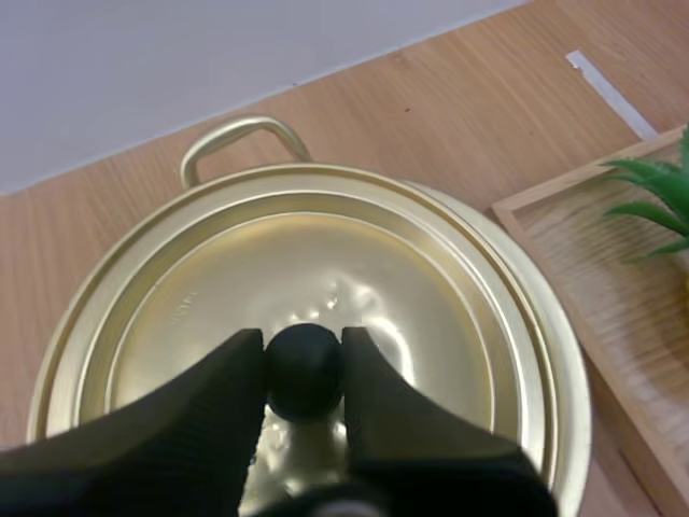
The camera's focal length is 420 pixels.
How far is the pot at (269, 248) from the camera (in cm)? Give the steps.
Real size ≈ 17.7 cm
Edge pixels: (94, 270), (575, 338)
Size in the image = √((575 - 94)² + (338 - 270)²) = 486 px
Depth = focal length × real size / size in the image = 420 × 17.7 / 486 = 15.3 cm
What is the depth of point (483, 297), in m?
0.155
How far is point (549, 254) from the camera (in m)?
0.227
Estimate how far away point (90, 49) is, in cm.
21.6
